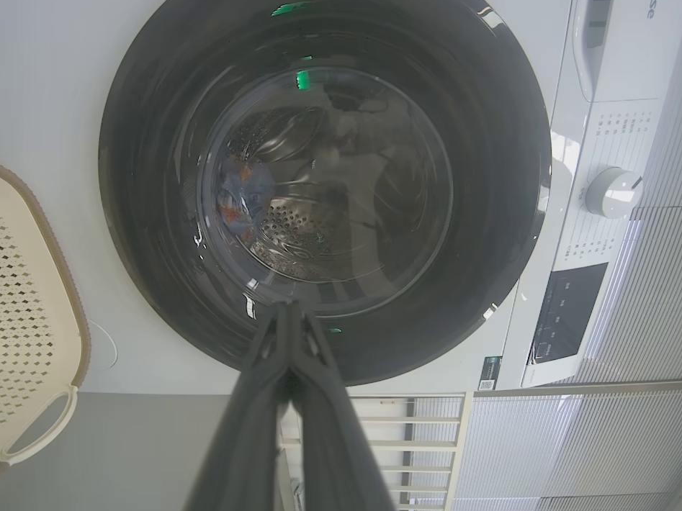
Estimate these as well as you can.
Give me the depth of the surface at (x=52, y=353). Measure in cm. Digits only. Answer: 41.5
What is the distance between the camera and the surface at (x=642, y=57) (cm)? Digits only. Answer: 37.2
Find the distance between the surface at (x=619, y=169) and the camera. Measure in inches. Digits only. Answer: 16.1
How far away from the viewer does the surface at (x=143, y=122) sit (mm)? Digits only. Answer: 341
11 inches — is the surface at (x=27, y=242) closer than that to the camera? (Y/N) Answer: N
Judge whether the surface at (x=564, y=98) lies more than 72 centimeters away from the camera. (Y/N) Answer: N
